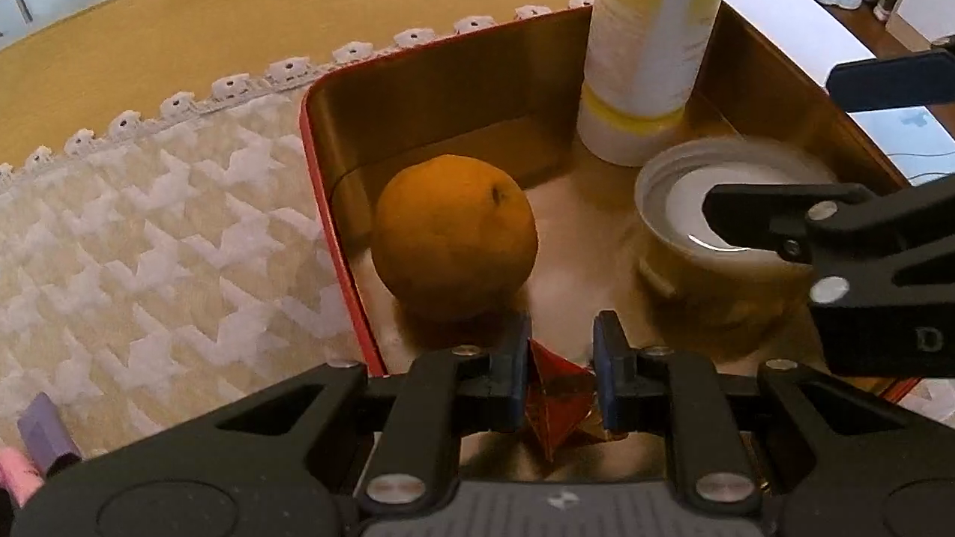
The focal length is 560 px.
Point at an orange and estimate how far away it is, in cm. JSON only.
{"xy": [452, 233], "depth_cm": 15.7}
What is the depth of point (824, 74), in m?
0.32
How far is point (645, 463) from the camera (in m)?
0.17
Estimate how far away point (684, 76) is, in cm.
20.3
